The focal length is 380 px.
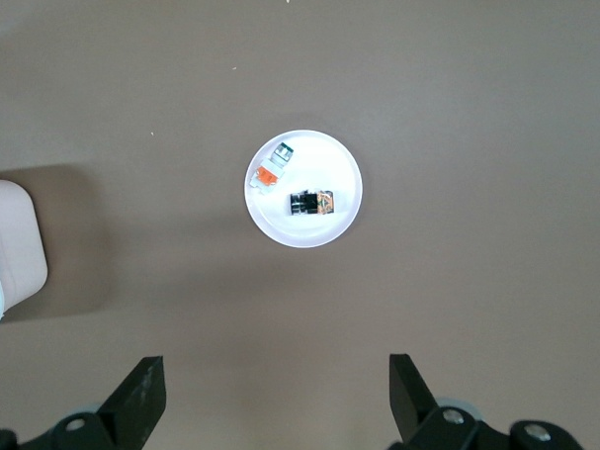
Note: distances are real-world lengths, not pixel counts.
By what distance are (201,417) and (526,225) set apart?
2.139 feet

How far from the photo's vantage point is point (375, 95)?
592 millimetres

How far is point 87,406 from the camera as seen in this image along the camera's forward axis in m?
0.695

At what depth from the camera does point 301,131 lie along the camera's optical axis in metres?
0.590

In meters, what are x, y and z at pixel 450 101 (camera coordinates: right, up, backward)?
(0.233, 0.192, -0.589)

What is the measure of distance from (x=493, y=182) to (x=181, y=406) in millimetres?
661

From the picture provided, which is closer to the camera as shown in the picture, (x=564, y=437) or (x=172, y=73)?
(x=564, y=437)

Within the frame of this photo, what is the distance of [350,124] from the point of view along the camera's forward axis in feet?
1.970

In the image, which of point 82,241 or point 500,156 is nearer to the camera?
point 500,156

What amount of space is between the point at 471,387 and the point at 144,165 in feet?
2.202

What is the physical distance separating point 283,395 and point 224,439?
141mm

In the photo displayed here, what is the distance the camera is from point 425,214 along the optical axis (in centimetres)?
61.8

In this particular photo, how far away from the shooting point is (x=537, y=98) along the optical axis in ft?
1.912

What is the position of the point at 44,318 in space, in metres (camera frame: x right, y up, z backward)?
(-0.450, -0.166, -0.671)

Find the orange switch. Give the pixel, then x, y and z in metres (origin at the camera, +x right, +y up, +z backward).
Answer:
(268, 175), at (-0.048, 0.076, -0.587)

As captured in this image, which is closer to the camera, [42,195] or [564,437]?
[564,437]

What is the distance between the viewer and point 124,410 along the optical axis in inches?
4.55

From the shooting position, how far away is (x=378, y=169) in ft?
2.001
